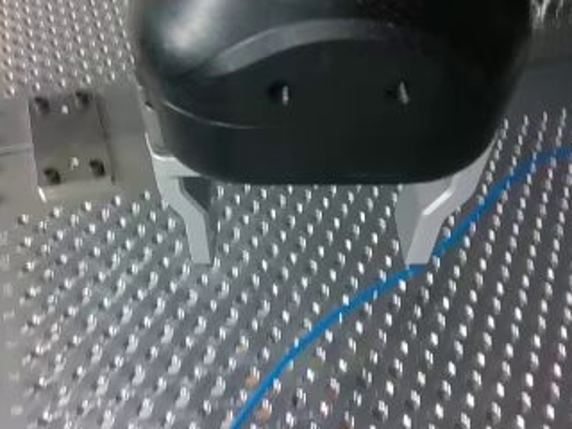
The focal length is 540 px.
the bolted plate at pixel <70, 149> to the spot at <274, 347> depth separation (inches) = 3.1
depth of the spot at <90, 154> (inches) = 15.4
sensor-to-spot at <549, 370> distance (inches) = 12.7
which nearer the spot at <456, 358> vs the spot at <126, 38> = spot at <456, 358>
depth reading for the spot at <540, 270> (inches) = 14.5
d(the spot at <115, 256>, the spot at <90, 154>) (inches) = 3.6
